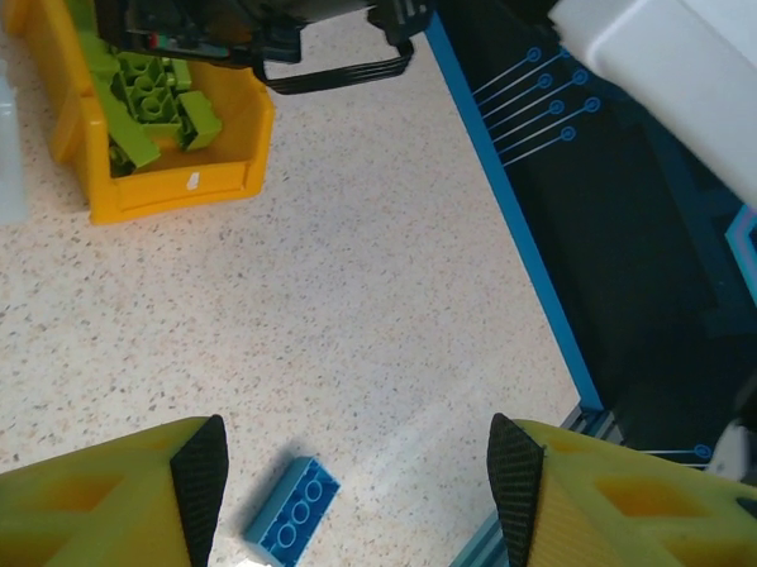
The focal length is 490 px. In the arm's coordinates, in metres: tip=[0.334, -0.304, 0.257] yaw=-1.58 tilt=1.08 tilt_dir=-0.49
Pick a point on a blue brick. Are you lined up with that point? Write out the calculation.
Blue brick: pixel (291, 523)
Where the gripper would land if lowered vertically: (68, 464)
Gap right in the image ≈ 0.134 m
Gap up in the image ≈ -0.032 m
Image right, in the arm's axes = (cos(yaw), sin(yaw)) = (cos(-1.58), sin(-1.58)) = (-0.009, -1.000)
Image up, in the arm's axes = (-sin(yaw), cos(yaw)) = (1.000, -0.009)
Move = gap right × image right + gap up × image up = 0.134 × (-0.009, -1.000) + (-0.032) × (1.000, -0.009) = (-0.033, -0.134) m
Target = tip + move = (0.334, -0.304) + (-0.033, -0.134) = (0.301, -0.438) m
Distance to move = √((-0.033)² + (-0.134)²) = 0.138 m
Lined up (within 0.02 m)? 0.138 ≥ 0.02, so no
